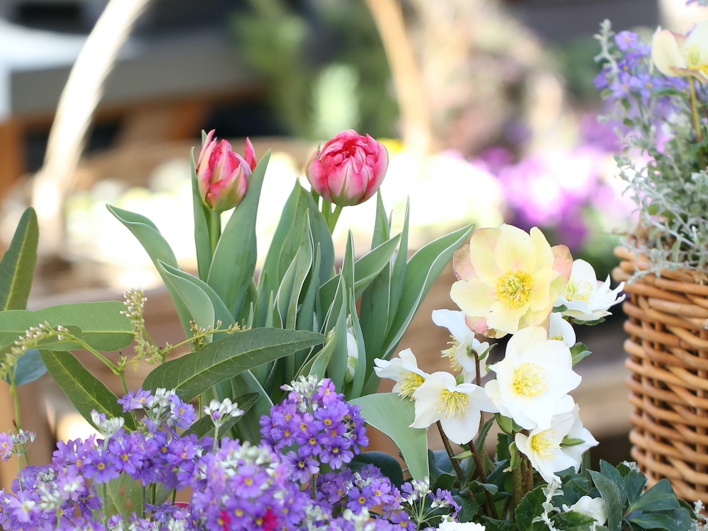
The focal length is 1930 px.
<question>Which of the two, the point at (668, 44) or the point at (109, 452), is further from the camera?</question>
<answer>the point at (668, 44)</answer>
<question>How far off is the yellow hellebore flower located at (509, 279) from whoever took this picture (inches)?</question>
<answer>45.8in</answer>
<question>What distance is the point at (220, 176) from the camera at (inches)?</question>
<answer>45.7in</answer>
